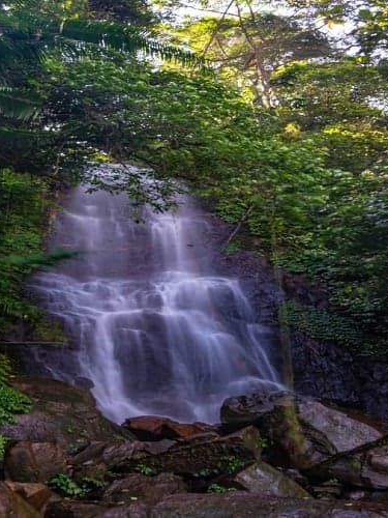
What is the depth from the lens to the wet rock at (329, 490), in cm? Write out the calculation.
Edges: (312, 490), (344, 488)
Real size parallel to the image plane: about 36.3 cm
Size in pixels = sqrt((344 - 312)^2 + (490 - 488)^2) = 32 px
Focal length: about 530 px
Depth = focal length * real size / size in pixels = 530 * 36.3 / 32 = 601.2 cm
